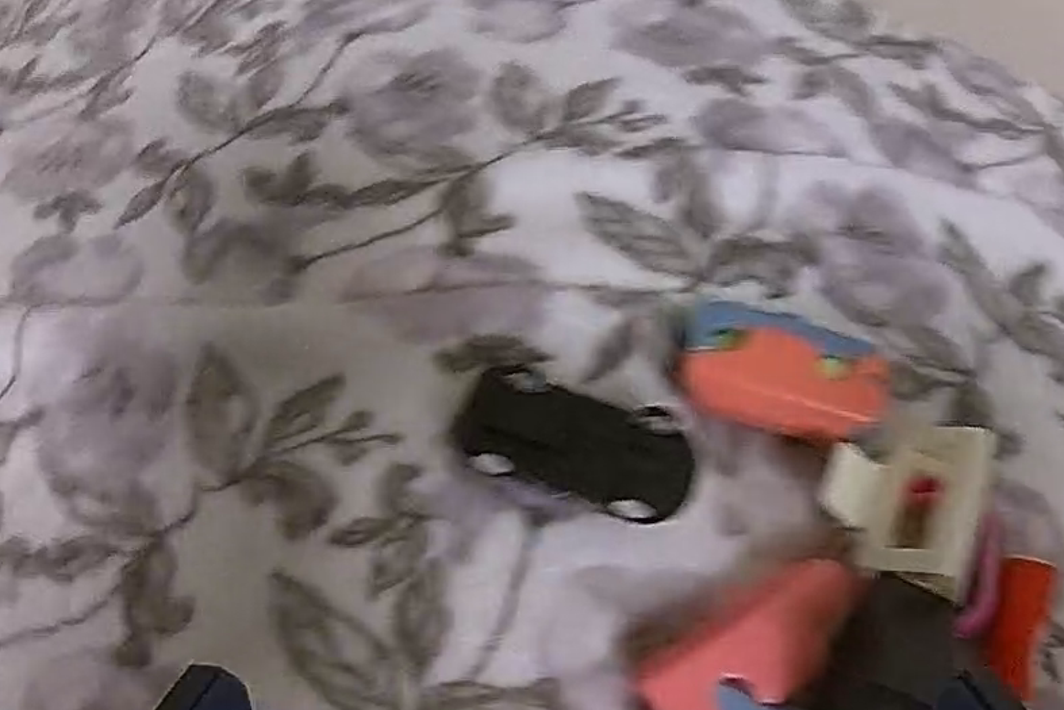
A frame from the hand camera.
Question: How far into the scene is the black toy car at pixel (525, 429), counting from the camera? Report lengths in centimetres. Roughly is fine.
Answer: 25 cm.

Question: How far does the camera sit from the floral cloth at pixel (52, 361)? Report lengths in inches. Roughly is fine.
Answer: 11 in.

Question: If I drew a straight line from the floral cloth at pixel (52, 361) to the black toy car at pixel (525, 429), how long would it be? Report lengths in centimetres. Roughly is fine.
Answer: 19 cm.

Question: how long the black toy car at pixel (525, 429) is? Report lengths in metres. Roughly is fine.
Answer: 0.07 m.

